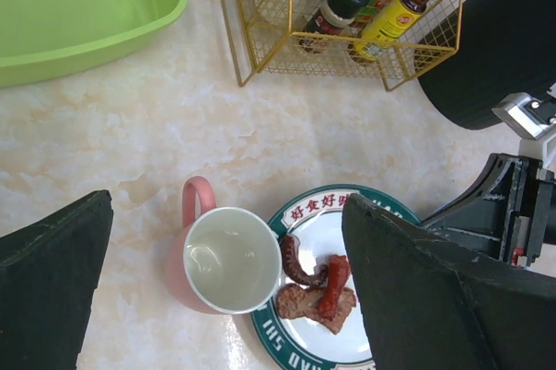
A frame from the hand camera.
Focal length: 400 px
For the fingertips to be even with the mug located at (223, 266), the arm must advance 8.0 centimetres.
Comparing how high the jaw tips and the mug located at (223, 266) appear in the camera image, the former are higher.
